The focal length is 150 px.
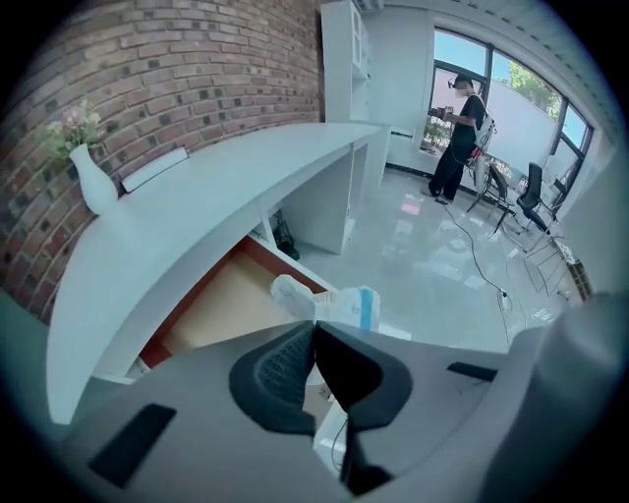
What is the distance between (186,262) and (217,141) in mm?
788

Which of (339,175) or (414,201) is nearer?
(339,175)

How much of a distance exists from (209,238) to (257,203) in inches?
3.62

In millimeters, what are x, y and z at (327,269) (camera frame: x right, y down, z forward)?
(77, 138, 1034)

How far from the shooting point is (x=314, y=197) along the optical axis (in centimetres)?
85.6

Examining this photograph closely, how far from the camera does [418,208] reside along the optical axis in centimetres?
154.4

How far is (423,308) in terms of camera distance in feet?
2.614

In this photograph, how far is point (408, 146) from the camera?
6.990 feet

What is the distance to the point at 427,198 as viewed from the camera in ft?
5.639

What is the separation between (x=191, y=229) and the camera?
0.364 feet

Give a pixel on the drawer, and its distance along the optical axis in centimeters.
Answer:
(221,309), 29.1 centimeters

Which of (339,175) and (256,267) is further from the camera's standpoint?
(339,175)

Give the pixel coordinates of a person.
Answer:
[460,138]

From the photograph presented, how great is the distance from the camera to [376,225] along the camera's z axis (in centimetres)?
133.2

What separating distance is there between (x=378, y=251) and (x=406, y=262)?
233mm

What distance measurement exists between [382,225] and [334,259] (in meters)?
0.632

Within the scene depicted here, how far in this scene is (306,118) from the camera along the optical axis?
3.654ft

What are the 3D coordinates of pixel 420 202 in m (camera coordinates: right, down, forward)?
(1.319, -0.604, 1.633)

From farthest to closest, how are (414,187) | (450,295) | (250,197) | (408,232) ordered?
(414,187) > (408,232) > (450,295) > (250,197)
